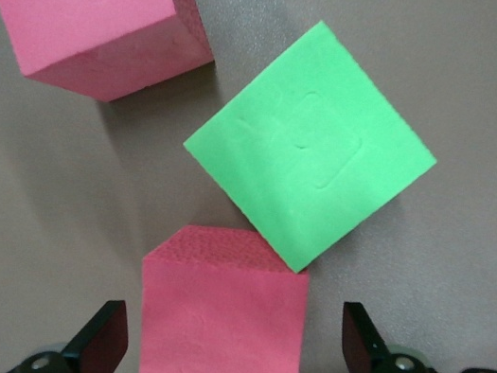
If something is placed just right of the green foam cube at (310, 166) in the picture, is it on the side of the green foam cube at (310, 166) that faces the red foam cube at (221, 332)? No
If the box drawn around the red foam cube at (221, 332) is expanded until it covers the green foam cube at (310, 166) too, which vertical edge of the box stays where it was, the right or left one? Left
